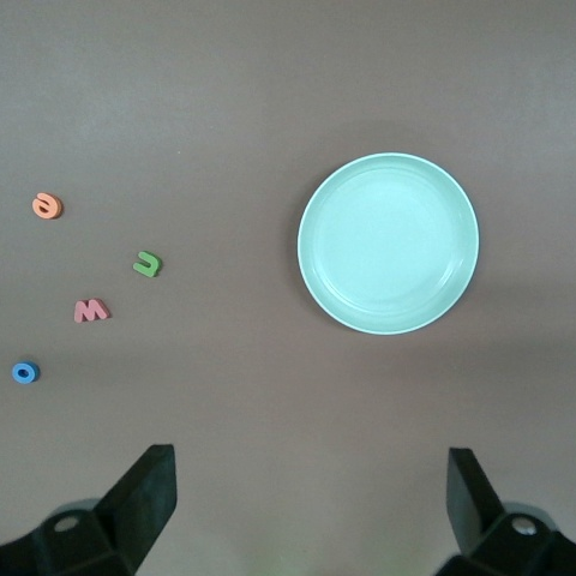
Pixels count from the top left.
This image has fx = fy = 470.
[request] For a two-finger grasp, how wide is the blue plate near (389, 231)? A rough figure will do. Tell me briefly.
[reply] The span of the blue plate near (389, 231) from edge to edge is 20 cm.
